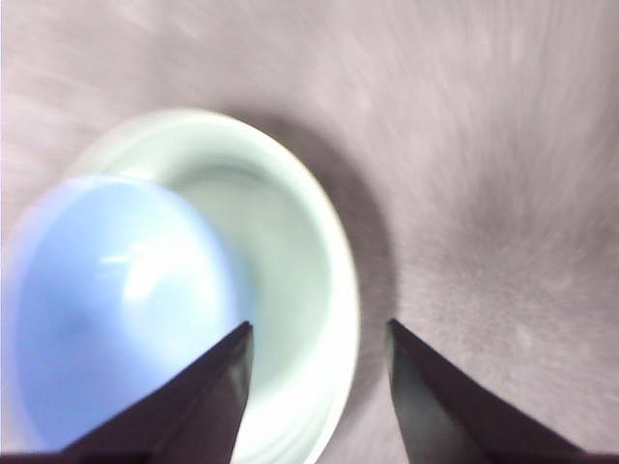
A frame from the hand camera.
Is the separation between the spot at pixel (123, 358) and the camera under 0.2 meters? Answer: no
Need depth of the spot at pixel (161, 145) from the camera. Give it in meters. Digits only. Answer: 0.27
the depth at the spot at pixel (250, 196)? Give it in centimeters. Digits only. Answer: 24
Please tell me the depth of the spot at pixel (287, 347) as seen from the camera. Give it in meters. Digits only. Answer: 0.21
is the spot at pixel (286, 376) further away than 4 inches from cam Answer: yes
